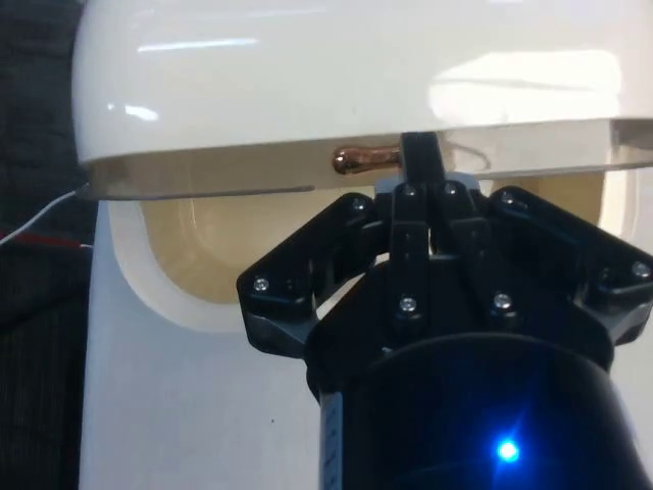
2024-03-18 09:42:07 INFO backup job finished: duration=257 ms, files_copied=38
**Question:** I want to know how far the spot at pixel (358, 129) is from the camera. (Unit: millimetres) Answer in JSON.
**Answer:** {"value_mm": 270}

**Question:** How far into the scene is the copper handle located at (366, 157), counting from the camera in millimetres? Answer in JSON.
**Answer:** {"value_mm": 272}

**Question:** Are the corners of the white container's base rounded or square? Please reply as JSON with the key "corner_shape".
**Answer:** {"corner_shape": "rounded"}

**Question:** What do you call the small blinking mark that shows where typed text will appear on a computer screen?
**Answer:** The cursor

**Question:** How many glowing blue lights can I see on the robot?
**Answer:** There is one glowing blue light.

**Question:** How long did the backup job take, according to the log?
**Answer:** 257 ms

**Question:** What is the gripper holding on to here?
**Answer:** A shiny copper-coloured handle

